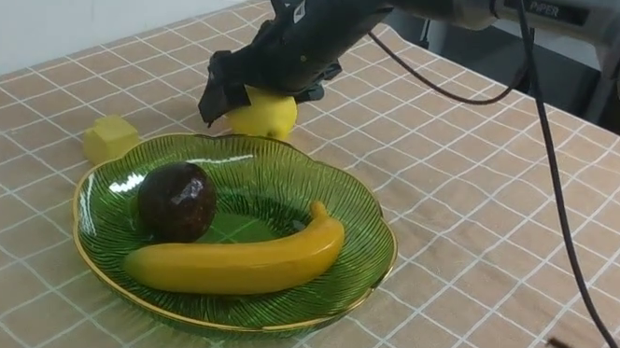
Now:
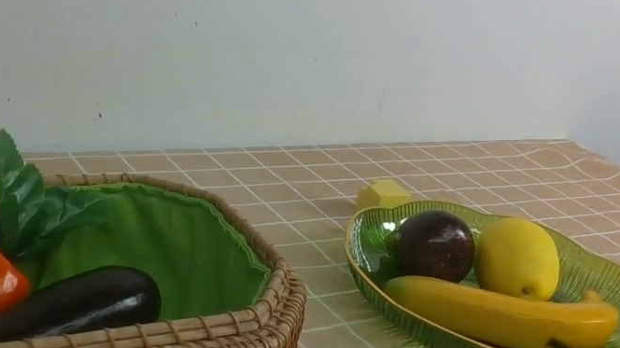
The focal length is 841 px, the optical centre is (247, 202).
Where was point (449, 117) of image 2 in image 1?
[169, 1]
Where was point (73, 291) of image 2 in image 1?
out of view
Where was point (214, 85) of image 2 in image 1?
out of view
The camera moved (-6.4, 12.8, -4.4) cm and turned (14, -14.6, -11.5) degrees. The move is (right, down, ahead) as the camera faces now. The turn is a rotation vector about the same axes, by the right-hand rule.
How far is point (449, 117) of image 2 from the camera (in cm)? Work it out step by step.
Match in image 1: (169, 1)
Lens distortion: small
With the camera's turn undone = (169, 1) rotated by (-14, 14.6, 11.5) degrees = (404, 219)
Shift in y = 219 - 117 = 102 px
Pixels from centre = 219 - 202 = 17 px
Depth = (focal length * move down - pixels from centre * move ahead) / shift = (841 * 12.8 - 17 * (-4.4)) / 102 = (10764.8 - (-74.8)) / 102 = 10839.6 / 102 = 106.3 cm
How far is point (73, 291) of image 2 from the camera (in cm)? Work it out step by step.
Match in image 1: out of view, so can't triangulate
Estimated depth ≈ 39.5 cm
